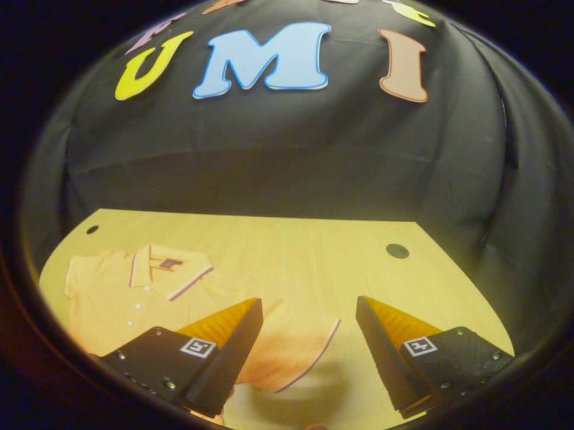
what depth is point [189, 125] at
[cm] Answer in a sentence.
The camera is separated from point [189, 125] by 39.9 cm.

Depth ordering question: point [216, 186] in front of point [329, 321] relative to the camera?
no

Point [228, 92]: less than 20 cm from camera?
no

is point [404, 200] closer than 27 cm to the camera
no

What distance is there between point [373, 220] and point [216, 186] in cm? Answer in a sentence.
Measured in 3D, the distance from point [373, 220] to point [216, 186] is 44.0 cm.

